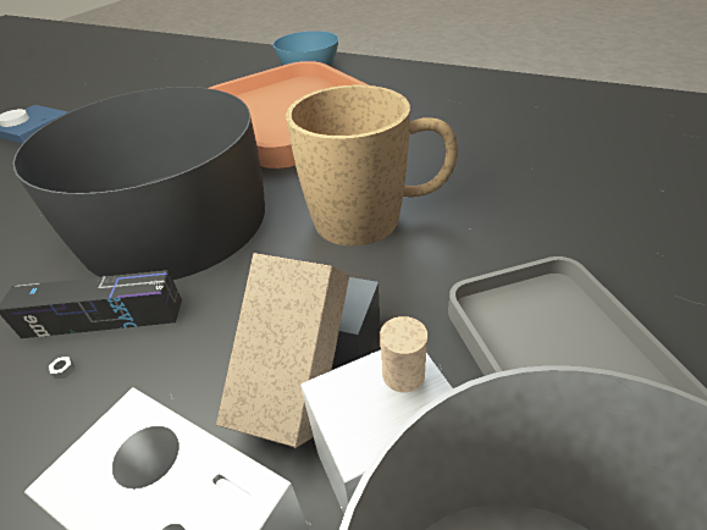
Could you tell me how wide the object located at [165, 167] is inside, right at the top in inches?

7.2

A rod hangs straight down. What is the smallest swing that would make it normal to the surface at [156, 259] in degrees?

84

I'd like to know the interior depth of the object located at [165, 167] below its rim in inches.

3.5

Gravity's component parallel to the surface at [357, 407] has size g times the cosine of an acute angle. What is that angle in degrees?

90

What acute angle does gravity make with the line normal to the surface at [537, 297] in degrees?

0

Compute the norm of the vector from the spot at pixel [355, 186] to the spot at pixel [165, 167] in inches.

10.1

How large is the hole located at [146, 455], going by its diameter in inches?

1.1

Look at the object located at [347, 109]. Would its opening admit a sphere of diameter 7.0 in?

no

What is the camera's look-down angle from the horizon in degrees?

42

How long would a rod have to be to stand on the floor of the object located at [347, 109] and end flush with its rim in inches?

3.8

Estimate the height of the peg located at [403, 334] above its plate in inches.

1.1

